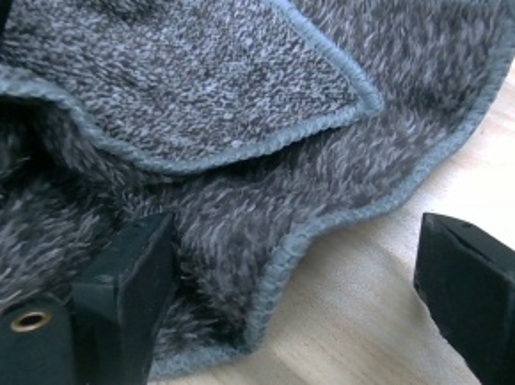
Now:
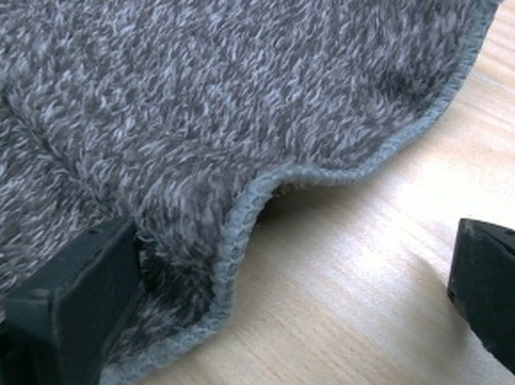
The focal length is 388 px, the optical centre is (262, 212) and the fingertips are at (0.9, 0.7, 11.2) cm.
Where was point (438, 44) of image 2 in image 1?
[467, 58]
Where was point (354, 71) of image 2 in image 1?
[381, 87]
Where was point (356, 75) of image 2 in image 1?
[383, 91]
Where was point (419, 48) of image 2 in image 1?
[447, 62]
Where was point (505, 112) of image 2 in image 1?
out of view
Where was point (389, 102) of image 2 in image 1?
[420, 117]
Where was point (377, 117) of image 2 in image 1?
[408, 136]
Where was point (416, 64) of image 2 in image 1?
[444, 80]
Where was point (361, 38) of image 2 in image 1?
[386, 50]
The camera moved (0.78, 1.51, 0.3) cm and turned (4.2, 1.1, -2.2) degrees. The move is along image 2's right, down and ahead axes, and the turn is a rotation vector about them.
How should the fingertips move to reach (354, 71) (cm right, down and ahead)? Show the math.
In image 1: (381, 87)
Lens distortion: small
With the camera's turn undone = (381, 87) rotated by (-4.2, -1.1, 2.2) degrees = (375, 123)
Disparity in y = 123 - 71 = 52 px
Pixels from centre = 123 - 212 = -89 px
Depth = (focal length * move down - pixels from centre * move ahead) / disparity = (388 * 1.51 - (-89) * 0.3) / 52 = (585.88 - (-26.7)) / 52 = 612.58 / 52 = 11.8 cm
Right of the camera = (x - centre x) * depth / focal length = (354 - 262) * 11.8 / 388 = 2.8 cm
Down from the camera = (y - centre y) * depth / focal length = (71 - 212) * 11.8 / 388 = -4.3 cm
From the fingertips = (right, down, depth) - fingertips = (2.8, -4.3, 11.8) - (0.9, 0.7, 11.2) = (1.9, -5.0, 0.6) cm
Would closing now pinch that exact spot? no
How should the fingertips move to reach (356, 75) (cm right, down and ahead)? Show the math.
In image 1: (383, 91)
Lens distortion: small
With the camera's turn undone = (383, 91) rotated by (-4.2, -1.1, 2.2) degrees = (377, 127)
Disparity in y = 127 - 75 = 52 px
Pixels from centre = 127 - 212 = -85 px
Depth = (focal length * move down - pixels from centre * move ahead) / disparity = (388 * 1.51 - (-85) * 0.3) / 52 = (585.88 - (-25.5)) / 52 = 611.38 / 52 = 11.8 cm
Right of the camera = (x - centre x) * depth / focal length = (356 - 262) * 11.8 / 388 = 2.9 cm
Down from the camera = (y - centre y) * depth / focal length = (75 - 212) * 11.8 / 388 = -4.2 cm
From the fingertips = (right, down, depth) - fingertips = (2.9, -4.2, 11.8) - (0.9, 0.7, 11.2) = (2.0, -4.9, 0.6) cm
Would closing now pinch that exact spot? no
